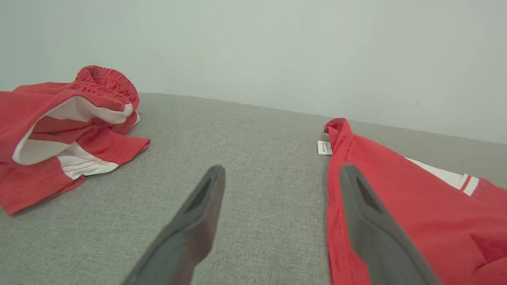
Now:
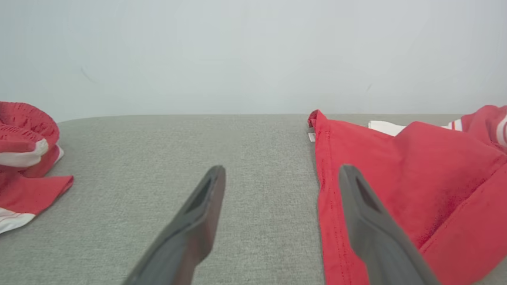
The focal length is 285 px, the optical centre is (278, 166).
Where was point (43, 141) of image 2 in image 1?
[130, 105]
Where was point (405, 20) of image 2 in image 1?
[467, 44]
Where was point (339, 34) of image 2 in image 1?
[398, 50]
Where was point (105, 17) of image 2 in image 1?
[185, 5]
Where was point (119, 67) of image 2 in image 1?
[188, 52]
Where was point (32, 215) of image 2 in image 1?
[116, 164]
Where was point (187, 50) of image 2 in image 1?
[252, 45]
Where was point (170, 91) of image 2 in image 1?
[229, 81]
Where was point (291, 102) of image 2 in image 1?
[340, 108]
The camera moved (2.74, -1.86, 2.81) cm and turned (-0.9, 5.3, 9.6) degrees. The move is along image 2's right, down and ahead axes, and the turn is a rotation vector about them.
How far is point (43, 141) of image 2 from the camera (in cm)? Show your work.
Match in image 1: (130, 105)
Lens distortion: too large to triangulate
Depth ≈ 28.5 cm
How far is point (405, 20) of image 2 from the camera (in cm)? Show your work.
Match in image 1: (467, 44)
Lens distortion: too large to triangulate
Depth ≈ 55.3 cm
